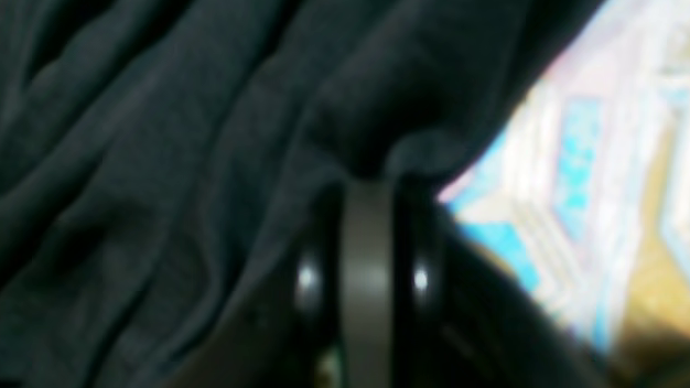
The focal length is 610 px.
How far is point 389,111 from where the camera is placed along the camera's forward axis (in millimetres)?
119

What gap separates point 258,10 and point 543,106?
2.93 inches

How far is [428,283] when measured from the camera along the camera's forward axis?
0.090 meters

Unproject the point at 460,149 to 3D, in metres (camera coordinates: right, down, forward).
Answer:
(0.022, -0.008, 0.116)

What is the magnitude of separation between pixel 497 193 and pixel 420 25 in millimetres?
35

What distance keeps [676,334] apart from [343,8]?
9.2 centimetres

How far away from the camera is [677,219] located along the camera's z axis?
9.9 cm

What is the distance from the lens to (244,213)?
15.0 cm

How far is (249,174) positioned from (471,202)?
5.7cm

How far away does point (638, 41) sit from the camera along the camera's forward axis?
106 mm

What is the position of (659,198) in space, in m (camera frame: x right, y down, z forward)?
(0.055, 0.001, 0.102)

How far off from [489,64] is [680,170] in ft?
0.123

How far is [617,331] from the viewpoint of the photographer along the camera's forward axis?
0.104 metres

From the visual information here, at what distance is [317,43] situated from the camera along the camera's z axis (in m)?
0.138

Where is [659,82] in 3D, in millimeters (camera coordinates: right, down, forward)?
(54, -19, 104)

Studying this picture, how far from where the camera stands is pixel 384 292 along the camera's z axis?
0.091 metres

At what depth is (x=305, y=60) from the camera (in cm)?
14.0
